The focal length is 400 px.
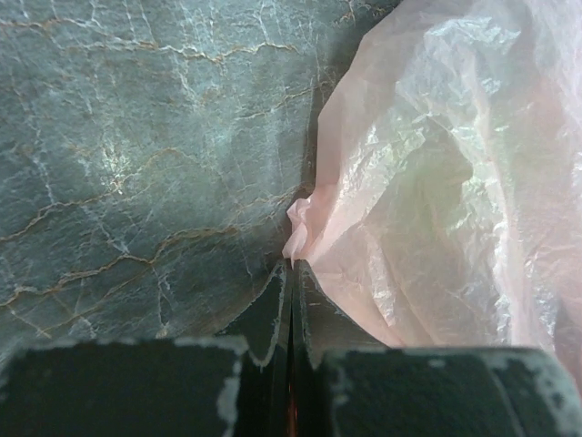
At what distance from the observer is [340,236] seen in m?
0.16

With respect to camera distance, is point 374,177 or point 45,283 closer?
point 45,283

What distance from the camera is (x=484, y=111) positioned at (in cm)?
17.7

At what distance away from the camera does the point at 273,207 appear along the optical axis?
5.72 inches

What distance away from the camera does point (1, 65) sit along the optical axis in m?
0.09

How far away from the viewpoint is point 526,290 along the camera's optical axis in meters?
0.19

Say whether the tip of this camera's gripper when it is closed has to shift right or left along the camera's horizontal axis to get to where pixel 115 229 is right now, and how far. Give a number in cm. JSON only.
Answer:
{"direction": "left", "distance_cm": 4.9}

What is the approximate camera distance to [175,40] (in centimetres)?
10.8

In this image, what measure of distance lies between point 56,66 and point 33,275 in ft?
0.17

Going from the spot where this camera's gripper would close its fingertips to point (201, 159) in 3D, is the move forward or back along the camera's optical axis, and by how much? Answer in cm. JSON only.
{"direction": "back", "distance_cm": 2.8}

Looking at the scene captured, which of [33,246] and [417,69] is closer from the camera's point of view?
[33,246]

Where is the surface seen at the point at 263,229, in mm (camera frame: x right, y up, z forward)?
(-10, -4, 145)

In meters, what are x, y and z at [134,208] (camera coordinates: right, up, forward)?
(-0.044, 0.003, 0.111)

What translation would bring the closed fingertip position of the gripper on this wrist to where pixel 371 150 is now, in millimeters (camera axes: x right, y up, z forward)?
(31, 46, 6)

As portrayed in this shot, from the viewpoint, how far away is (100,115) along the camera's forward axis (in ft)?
0.33

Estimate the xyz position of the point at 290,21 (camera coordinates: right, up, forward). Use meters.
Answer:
(0.000, 0.066, 0.131)

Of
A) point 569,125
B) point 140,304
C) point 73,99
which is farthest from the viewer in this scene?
point 569,125

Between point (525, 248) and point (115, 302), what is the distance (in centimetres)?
18.7

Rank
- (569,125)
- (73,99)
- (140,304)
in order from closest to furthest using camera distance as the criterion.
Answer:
(73,99) → (140,304) → (569,125)

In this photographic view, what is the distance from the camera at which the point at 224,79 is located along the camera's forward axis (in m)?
0.12

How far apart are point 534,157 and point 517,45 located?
5.4 cm

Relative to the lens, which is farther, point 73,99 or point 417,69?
point 417,69

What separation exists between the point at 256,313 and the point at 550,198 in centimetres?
17.7

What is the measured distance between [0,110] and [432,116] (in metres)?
0.14

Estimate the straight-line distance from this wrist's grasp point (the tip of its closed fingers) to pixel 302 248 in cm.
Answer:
1.0

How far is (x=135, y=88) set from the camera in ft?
0.34

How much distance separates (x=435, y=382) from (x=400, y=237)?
5.59 inches
